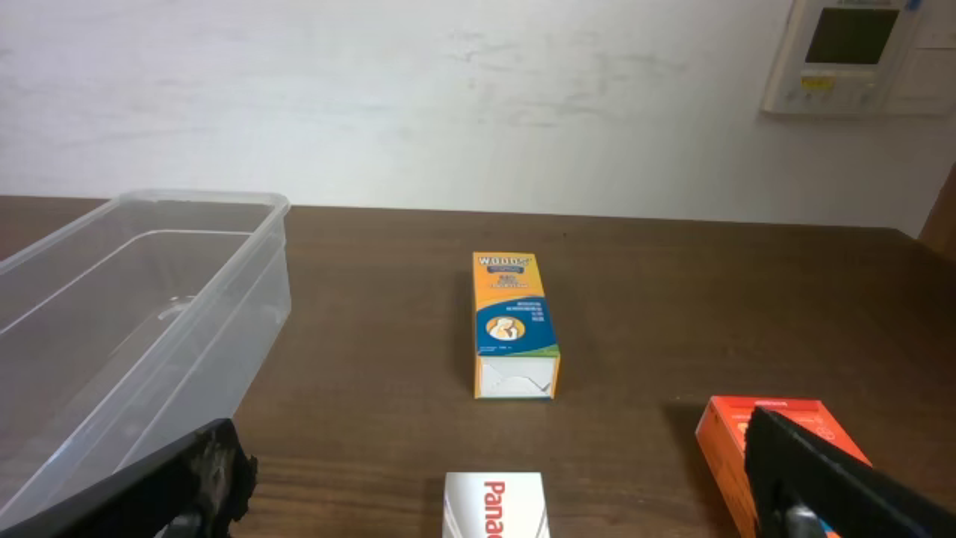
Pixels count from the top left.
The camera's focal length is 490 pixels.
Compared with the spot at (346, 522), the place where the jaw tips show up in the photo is higher.
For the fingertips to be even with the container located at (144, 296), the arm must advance 27.9 cm.
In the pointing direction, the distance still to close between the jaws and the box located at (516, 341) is 21.1 cm.
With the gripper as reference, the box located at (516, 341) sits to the right.
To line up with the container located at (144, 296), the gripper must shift left.
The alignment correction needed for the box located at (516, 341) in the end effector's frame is 2.8 cm right and 11.4 cm down.
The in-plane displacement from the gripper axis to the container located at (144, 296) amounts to 27.5 cm left and 11.6 cm down.
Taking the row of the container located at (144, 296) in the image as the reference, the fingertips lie below it.
